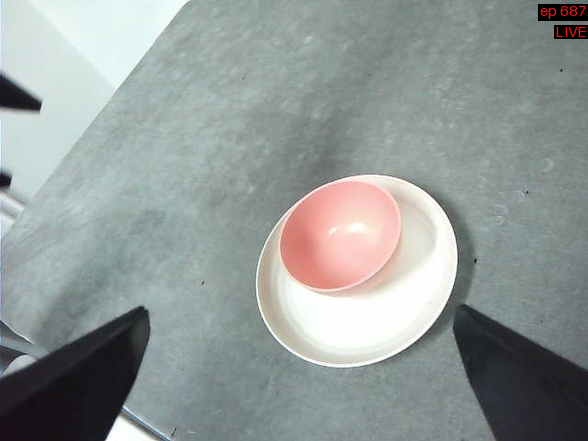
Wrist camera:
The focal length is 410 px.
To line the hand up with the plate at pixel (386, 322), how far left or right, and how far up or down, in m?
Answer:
right 0.076, down 0.149
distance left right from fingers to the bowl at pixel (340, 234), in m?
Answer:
right 0.042
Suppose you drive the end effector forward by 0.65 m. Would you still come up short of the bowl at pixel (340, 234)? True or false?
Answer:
false
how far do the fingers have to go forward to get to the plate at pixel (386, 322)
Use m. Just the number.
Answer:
0.210
